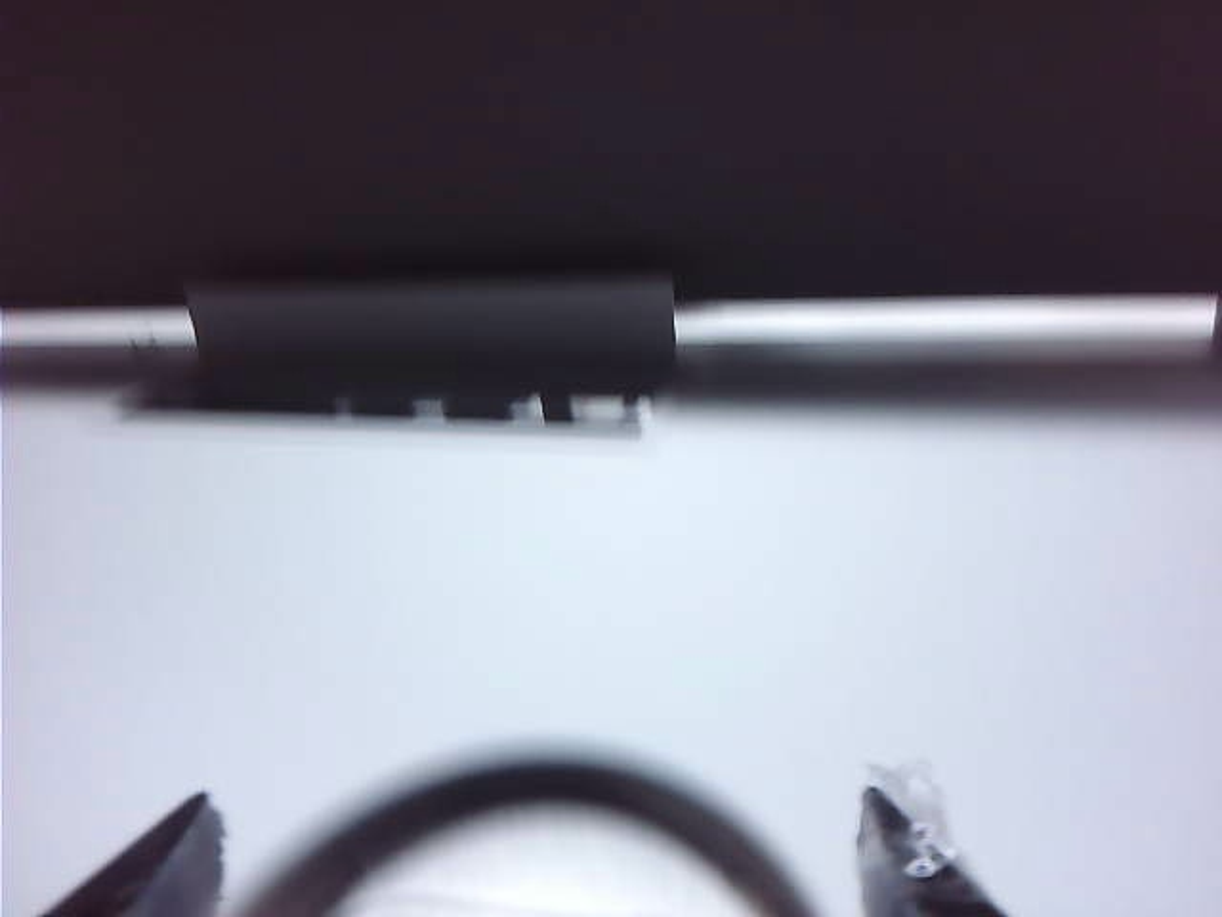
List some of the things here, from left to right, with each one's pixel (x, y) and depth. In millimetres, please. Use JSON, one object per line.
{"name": "silver metal rod", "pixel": [168, 325], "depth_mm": 691}
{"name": "black plastic part", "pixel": [529, 333], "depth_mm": 555}
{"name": "silver metal rod", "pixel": [995, 327], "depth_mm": 527}

